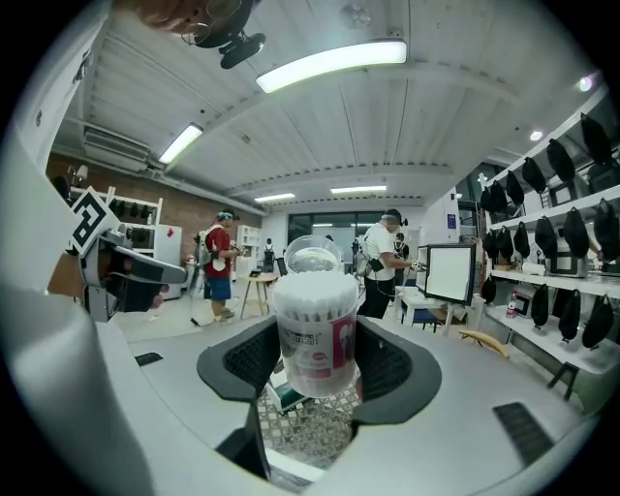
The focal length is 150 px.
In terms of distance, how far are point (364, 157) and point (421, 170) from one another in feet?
3.736

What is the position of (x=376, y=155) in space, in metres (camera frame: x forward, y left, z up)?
(2.225, -1.068, 1.625)

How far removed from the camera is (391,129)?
5.134ft

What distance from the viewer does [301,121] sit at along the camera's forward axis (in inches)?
63.81

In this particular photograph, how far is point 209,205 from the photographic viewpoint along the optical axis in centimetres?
354.5

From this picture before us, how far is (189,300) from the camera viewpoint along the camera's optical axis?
7.920ft

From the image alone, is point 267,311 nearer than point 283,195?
Yes

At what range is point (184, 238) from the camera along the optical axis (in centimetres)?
293.9

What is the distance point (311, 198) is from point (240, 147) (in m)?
2.743

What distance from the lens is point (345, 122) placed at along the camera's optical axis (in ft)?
5.236

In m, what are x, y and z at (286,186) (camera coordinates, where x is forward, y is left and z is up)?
(3.783, 0.802, 1.671)

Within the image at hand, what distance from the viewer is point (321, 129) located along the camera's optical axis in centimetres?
175.8

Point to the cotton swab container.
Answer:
(315, 334)

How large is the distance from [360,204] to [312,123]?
3.142 meters

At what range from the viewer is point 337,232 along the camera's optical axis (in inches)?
189.36

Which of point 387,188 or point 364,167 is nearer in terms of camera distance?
point 364,167

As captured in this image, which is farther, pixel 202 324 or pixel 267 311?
pixel 267 311

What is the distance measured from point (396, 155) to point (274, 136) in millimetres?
2060
